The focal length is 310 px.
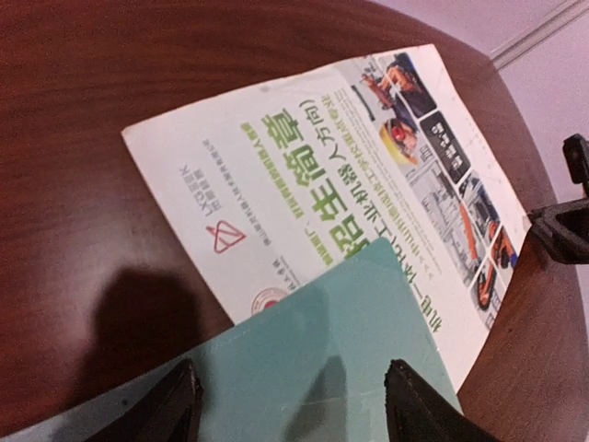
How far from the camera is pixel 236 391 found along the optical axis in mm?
100

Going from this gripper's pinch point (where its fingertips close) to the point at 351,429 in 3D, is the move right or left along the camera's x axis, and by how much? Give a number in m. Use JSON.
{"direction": "right", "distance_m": 0.026}

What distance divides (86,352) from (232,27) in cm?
17.5

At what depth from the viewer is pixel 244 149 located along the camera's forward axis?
0.14m

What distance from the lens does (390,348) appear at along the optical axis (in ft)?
0.45

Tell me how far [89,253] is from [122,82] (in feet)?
0.25

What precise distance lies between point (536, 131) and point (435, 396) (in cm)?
56.8

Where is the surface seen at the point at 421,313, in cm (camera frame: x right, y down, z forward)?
(7.0, 5.3, 15.5)

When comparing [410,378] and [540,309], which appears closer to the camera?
[410,378]

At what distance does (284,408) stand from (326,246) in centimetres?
7.2

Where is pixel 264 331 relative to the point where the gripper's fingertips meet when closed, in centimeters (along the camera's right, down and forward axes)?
(-1.1, -0.9, 2.1)

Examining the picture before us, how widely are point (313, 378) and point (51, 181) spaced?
128mm

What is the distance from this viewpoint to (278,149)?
0.14m

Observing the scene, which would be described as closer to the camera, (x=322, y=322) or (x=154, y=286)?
(x=154, y=286)

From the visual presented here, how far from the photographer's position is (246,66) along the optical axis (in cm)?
15.1

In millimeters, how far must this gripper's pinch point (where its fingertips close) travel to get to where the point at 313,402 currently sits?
32

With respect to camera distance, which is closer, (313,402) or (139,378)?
(139,378)

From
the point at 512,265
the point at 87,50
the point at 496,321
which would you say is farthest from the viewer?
the point at 512,265

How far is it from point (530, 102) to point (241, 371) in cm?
61.1

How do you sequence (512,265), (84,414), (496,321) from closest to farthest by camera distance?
(84,414) < (496,321) < (512,265)

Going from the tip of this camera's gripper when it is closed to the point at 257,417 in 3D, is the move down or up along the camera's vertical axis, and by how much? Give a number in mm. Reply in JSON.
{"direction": "down", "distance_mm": 23}

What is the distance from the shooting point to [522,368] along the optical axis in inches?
7.91

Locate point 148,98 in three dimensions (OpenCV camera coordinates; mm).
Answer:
(-62, -51, 120)

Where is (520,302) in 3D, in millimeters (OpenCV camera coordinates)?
(204, 77, 222)

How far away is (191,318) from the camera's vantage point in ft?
0.34

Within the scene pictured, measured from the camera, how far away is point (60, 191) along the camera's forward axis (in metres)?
0.09

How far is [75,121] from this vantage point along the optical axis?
0.10 metres
